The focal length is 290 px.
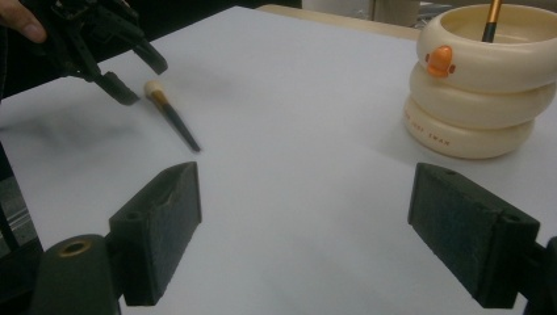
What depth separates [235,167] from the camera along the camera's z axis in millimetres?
277

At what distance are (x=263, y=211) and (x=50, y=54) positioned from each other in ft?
0.810

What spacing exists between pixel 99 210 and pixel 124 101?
0.119 metres

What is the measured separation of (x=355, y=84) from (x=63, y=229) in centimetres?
34.0

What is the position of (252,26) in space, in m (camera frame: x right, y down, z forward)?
(-0.047, -0.247, 0.539)

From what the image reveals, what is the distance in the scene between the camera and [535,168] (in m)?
0.231

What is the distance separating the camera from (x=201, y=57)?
0.468 m

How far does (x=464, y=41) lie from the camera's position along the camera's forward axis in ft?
0.647

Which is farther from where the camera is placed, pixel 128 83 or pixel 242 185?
pixel 128 83

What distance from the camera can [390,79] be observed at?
355 millimetres

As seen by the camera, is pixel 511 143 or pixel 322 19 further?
pixel 322 19

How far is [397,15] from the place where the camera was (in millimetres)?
1823

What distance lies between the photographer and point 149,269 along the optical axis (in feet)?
0.212

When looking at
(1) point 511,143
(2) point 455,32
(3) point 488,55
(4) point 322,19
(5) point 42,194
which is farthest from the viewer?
(4) point 322,19

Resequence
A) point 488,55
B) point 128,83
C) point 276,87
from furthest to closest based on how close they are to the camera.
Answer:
point 128,83
point 276,87
point 488,55

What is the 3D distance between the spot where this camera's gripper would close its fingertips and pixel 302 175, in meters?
0.147

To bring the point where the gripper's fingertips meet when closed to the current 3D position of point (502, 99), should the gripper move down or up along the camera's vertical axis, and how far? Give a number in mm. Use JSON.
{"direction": "up", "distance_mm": 48}

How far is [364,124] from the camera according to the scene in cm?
30.0

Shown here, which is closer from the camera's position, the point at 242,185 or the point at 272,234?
the point at 272,234

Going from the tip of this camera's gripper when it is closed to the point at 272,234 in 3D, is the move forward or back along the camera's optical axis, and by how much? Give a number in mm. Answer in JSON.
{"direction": "forward", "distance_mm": 107}

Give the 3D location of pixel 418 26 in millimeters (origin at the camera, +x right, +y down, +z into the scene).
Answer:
(1038, -966, 2098)

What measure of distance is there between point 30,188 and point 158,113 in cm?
15.2

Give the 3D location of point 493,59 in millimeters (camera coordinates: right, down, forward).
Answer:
(142, -64, 187)

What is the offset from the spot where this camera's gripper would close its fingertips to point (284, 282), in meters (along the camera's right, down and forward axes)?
(-0.004, 0.078, 0.079)

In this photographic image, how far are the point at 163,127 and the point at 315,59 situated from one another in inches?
9.17

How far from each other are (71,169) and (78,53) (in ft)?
0.396

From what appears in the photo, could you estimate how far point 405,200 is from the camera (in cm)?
22.6
